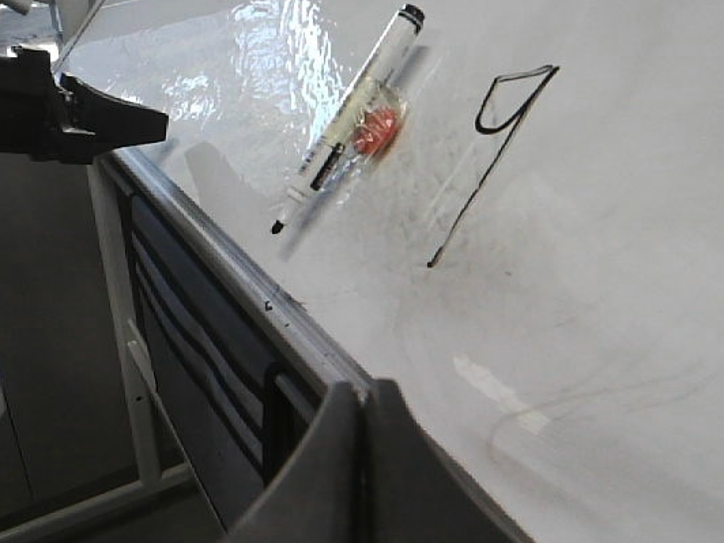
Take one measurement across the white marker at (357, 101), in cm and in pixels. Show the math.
Real span ~ 14.4 cm
Edge pixels: (274, 233), (417, 8)
Apparent span = sqrt((417 - 274)**2 + (233 - 8)**2) = 267 px
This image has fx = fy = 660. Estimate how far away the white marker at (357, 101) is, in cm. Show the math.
Distance = focal length * real span / apparent span = 660 * 14.4 / 267 = 35.6 cm
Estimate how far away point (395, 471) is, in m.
0.082
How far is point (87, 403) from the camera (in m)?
1.176
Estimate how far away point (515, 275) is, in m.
0.262
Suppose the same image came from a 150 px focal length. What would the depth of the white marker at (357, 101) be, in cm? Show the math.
Distance = focal length * real span / apparent span = 150 * 14.4 / 267 = 8.1 cm
